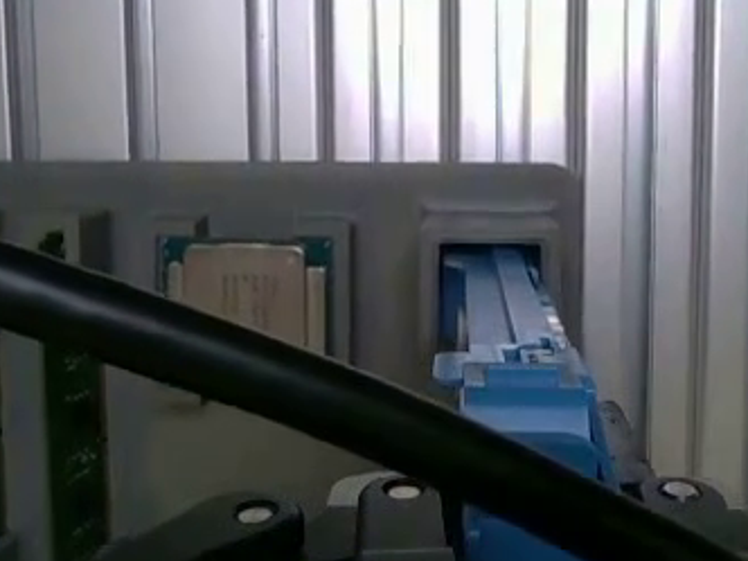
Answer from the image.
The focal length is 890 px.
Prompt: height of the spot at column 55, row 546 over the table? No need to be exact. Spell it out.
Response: One inch.

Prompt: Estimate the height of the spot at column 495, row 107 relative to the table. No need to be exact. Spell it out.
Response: Zero inches.

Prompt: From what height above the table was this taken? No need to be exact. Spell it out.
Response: Eleven inches.

